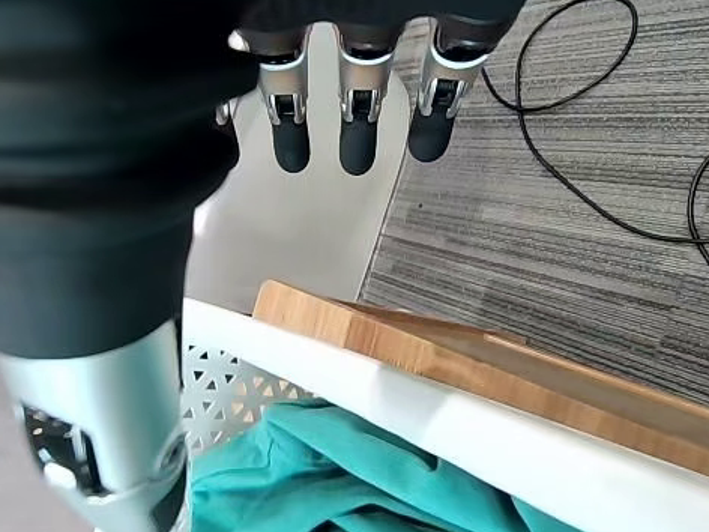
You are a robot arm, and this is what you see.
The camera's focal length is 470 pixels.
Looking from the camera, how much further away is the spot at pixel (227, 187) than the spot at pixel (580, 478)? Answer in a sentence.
The camera's distance to the spot at pixel (227, 187) is greater than its distance to the spot at pixel (580, 478) by 533 millimetres.
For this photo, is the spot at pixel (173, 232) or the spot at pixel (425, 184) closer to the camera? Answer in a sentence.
Between the spot at pixel (425, 184) and the spot at pixel (173, 232), the nearer to the camera turns out to be the spot at pixel (173, 232).
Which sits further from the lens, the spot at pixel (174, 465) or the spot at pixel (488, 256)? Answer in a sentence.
Seen from the camera, of the spot at pixel (488, 256) and the spot at pixel (174, 465) the further one is the spot at pixel (488, 256).
